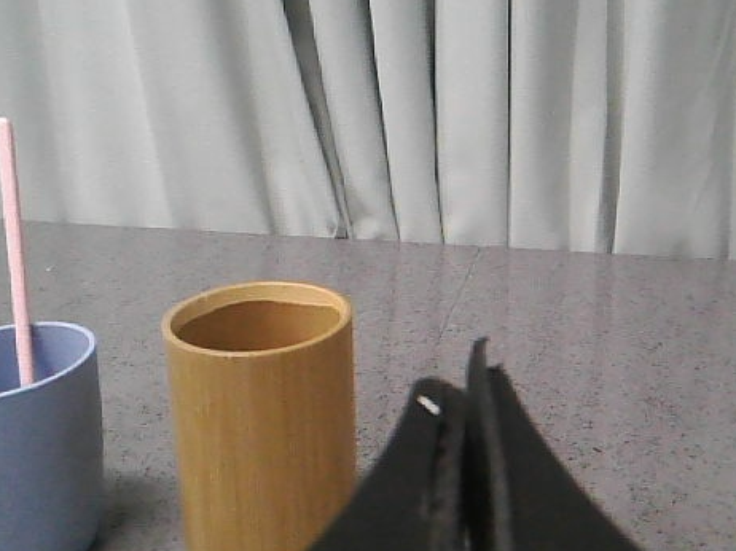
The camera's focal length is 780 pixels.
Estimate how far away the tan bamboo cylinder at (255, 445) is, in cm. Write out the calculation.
Actual size ≈ 7.5 cm
Opposite edges: (177, 454), (354, 435)
Apparent size = √((354 − 177)² + (454 − 435)²) = 178 px
Distance = focal length × actual size / apparent size = 780 × 7.5 / 178 = 32.9 cm
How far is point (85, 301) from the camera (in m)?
0.698
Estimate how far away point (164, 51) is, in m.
0.829
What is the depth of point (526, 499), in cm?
7.9
